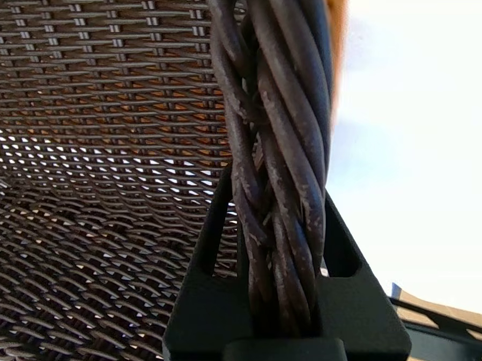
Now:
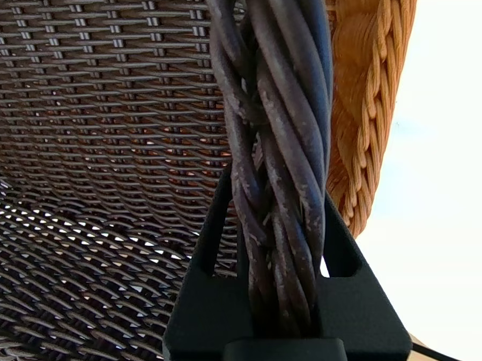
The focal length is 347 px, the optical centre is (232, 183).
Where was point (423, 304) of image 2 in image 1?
[403, 255]
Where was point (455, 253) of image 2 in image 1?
[431, 201]
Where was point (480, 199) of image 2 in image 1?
[452, 144]
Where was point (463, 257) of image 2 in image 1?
[439, 204]
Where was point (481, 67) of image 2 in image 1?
[447, 12]
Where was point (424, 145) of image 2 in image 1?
[398, 93]
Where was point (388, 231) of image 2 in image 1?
[368, 182]
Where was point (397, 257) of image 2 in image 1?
[377, 208]
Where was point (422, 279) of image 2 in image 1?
[401, 229]
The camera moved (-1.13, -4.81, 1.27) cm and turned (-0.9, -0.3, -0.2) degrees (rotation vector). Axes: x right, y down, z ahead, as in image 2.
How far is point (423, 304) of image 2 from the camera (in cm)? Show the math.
In image 1: (403, 255)
Lens distortion: small
Without the rotation = (403, 255) rotated by (0.9, 0.3, 0.2) degrees = (404, 250)
Parallax in y = 250 - 304 = -54 px
Pixels from centre = 250 - 183 = 67 px
Depth = (focal length × move down - pixels from centre × move ahead) / parallax = (347 × (-4.81) - 67 × 1.27) / (-54) = (-1669.07 - 85.09) / (-54) = -1754.16 / (-54) = 32.5 cm
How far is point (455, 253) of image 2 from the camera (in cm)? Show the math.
In image 1: (431, 201)
Lens distortion: small
Without the rotation = (431, 201) rotated by (0.9, 0.3, 0.2) degrees = (433, 196)
Parallax in y = 196 - 253 = -57 px
Pixels from centre = 196 - 183 = 13 px
Depth = (focal length × move down - pixels from centre × move ahead) / parallax = (347 × (-4.81) - 13 × 1.27) / (-57) = (-1669.07 - 16.51) / (-57) = -1685.58 / (-57) = 29.6 cm
